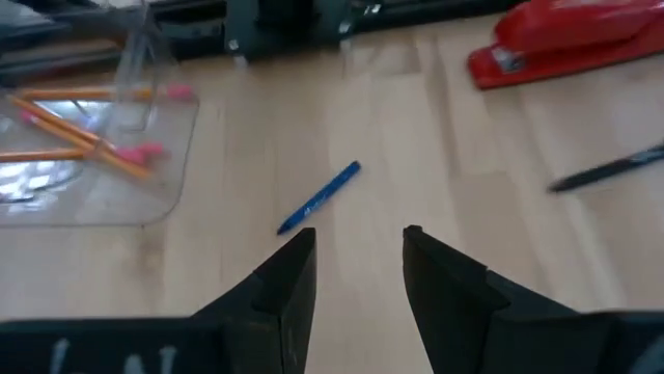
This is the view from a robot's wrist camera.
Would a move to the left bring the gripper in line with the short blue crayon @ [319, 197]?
yes
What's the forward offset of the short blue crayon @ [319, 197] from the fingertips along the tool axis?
16.0 cm along the approach axis.
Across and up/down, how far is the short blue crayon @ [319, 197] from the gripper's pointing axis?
It's 2.3 cm left and 5.0 cm down.
